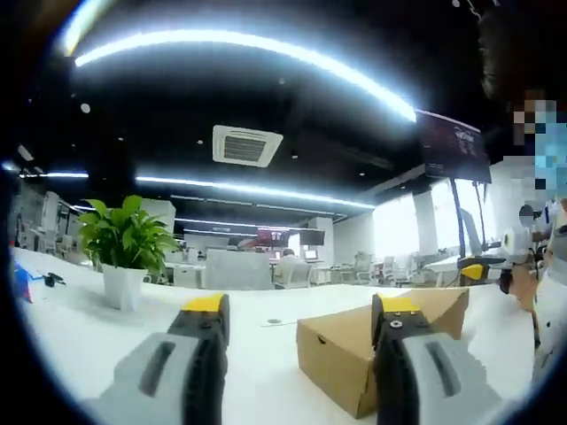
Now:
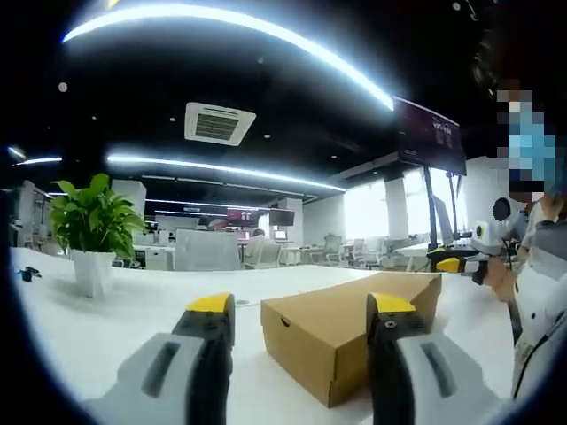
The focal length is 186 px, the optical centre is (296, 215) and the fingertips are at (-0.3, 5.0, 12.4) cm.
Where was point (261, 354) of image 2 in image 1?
[293, 370]
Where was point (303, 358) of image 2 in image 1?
[335, 372]
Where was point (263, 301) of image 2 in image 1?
[299, 321]
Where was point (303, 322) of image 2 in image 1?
[338, 339]
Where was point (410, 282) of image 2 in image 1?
[438, 297]
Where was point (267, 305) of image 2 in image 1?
[303, 324]
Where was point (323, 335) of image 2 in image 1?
[356, 350]
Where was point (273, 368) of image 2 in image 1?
[304, 383]
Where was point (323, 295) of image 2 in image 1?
[357, 313]
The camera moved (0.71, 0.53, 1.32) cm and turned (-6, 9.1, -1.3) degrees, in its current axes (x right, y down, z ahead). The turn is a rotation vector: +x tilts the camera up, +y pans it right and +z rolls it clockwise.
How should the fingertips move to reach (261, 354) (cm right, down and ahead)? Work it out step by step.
In image 1: (293, 370)
Lens distortion: too large to triangulate
Estimated depth ≈ 22.1 cm
Right of the camera ≈ -5.3 cm
Down from the camera ≈ 21.2 cm
Offset = (right, down, depth) − fingertips = (-5.3, 21.2, 22.1) − (-0.3, 5.0, 12.4) = (-5.0, 16.2, 9.7) cm
Between the fingers? no
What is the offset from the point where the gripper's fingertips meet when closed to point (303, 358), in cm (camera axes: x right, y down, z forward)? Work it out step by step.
In image 1: (335, 372)
Lens distortion: too large to triangulate
Estimated depth ≈ 15.0 cm
Right of the camera ≈ 0.7 cm
Down from the camera ≈ 14.8 cm
Offset = (right, down, depth) − fingertips = (0.7, 14.8, 15.0) − (-0.3, 5.0, 12.4) = (1.0, 9.8, 2.6) cm
Between the fingers? no
